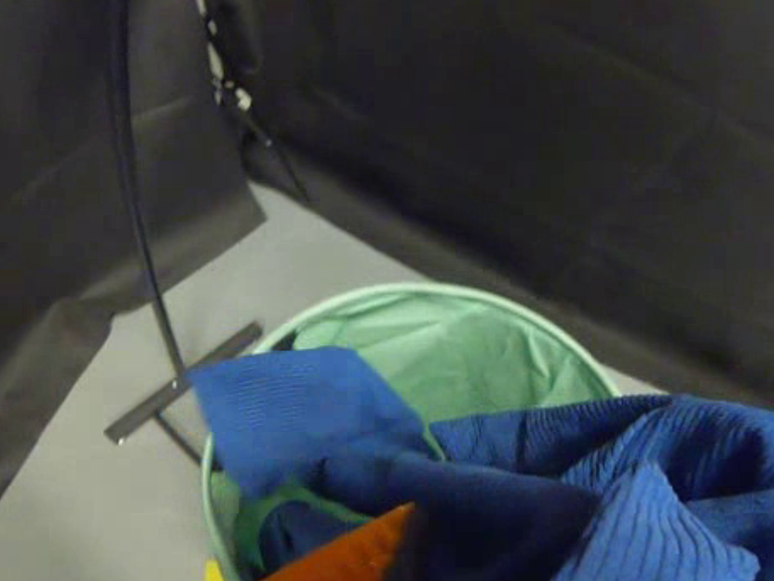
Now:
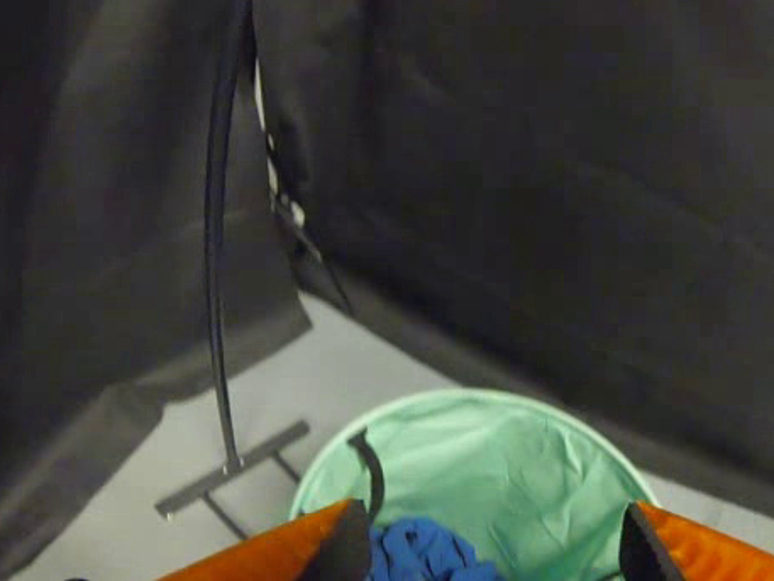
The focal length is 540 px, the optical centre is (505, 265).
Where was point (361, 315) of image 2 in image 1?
[319, 205]
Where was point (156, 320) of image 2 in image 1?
[98, 229]
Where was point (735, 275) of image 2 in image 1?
[721, 162]
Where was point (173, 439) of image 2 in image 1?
[121, 355]
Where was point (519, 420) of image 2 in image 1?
[476, 317]
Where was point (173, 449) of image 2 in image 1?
[121, 366]
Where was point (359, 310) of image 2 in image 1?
[317, 200]
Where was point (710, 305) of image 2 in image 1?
[692, 195]
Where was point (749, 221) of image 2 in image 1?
[738, 103]
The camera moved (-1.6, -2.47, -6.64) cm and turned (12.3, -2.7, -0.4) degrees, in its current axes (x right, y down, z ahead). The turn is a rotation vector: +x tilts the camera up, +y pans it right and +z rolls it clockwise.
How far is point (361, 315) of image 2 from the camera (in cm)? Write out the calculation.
Same point in image 1: (319, 205)
Lens distortion: too large to triangulate
Depth by eye ≈ 100.4 cm
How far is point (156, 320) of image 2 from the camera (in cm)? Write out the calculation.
Same point in image 1: (98, 229)
Lens distortion: too large to triangulate
Depth by eye ≈ 70.0 cm
